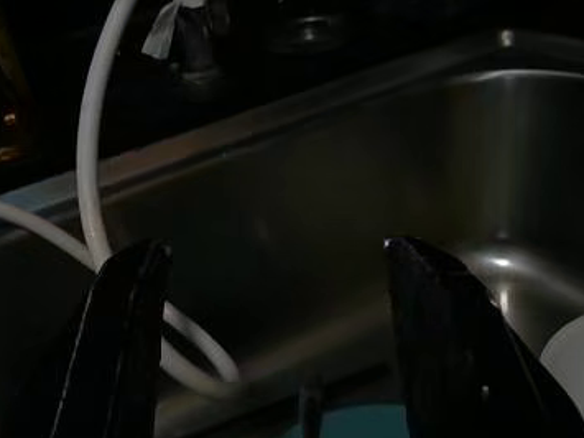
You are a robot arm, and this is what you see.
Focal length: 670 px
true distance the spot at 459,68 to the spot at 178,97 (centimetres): 23.0
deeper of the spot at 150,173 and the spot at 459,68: spot at 459,68
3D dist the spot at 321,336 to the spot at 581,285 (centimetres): 21.2
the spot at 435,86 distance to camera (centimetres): 52.8
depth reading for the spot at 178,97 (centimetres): 49.1
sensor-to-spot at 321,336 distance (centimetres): 54.5
